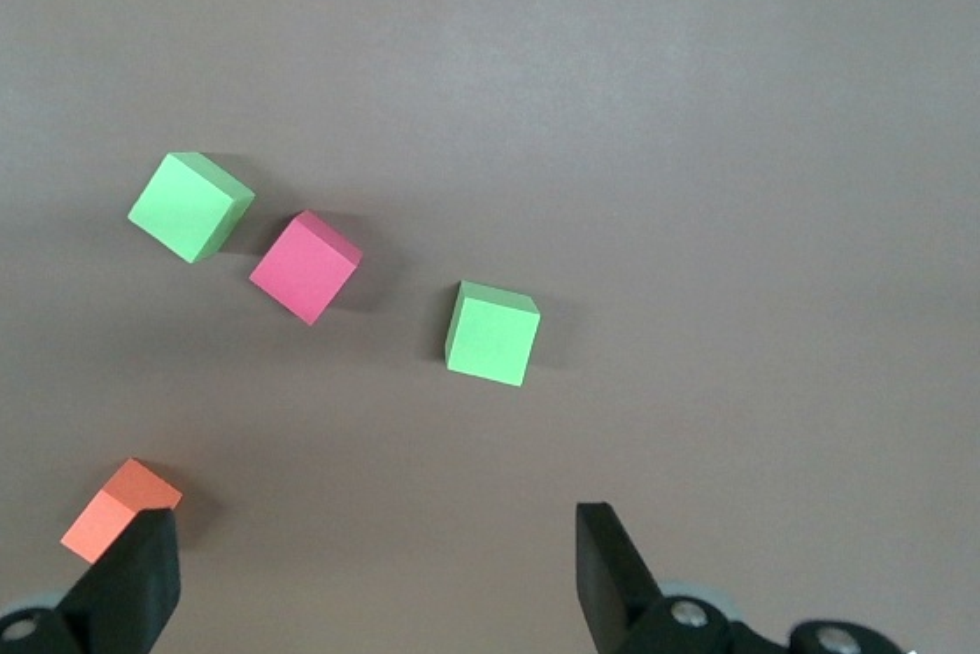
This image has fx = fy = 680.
If you number the objects in this photo along a horizontal line so that the pink block located at x=311, y=260 gets a larger number than the green block located at x=495, y=321, do you start counting from the right or left? Answer: right
Putting the green block located at x=495, y=321 into the spot the pink block located at x=311, y=260 currently occupies means moving it which way in the image, right or left? Answer: left
